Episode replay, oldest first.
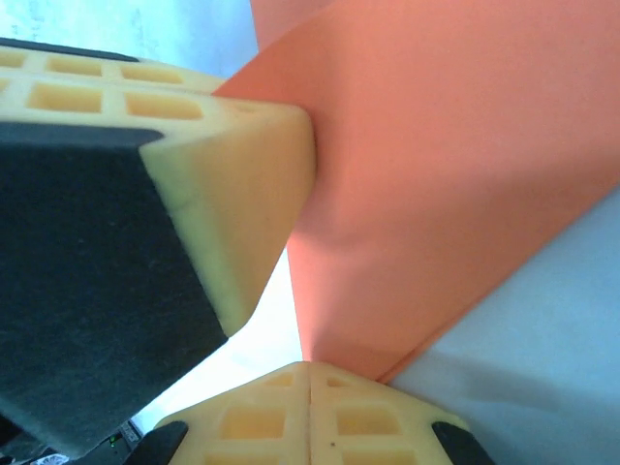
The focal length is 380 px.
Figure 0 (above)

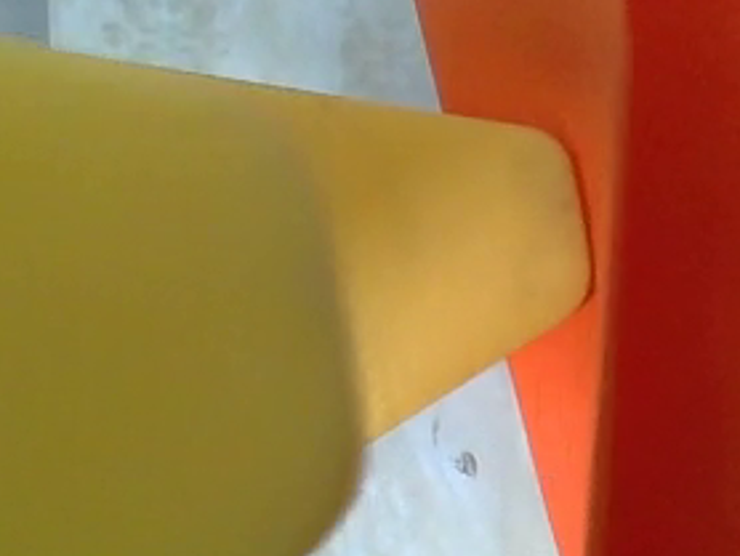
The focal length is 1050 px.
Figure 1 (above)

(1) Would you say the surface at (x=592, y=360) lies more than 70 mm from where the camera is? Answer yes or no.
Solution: yes
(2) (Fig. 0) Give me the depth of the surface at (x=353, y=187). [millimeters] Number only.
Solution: 73
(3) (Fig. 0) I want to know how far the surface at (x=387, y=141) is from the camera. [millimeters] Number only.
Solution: 65
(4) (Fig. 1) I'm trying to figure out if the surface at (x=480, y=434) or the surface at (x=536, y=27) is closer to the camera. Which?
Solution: surface at (x=536, y=27)
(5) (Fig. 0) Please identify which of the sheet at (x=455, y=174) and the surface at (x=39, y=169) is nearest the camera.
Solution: surface at (x=39, y=169)
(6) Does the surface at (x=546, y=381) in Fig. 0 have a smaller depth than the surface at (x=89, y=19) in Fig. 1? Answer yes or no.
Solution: yes
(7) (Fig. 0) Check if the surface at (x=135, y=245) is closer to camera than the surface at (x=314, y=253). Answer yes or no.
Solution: yes
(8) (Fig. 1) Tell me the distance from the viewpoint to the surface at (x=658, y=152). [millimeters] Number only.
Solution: 92
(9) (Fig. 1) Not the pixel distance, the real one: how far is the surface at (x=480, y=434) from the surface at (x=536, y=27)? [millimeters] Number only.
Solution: 53
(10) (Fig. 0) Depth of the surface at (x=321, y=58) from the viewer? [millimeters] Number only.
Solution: 67
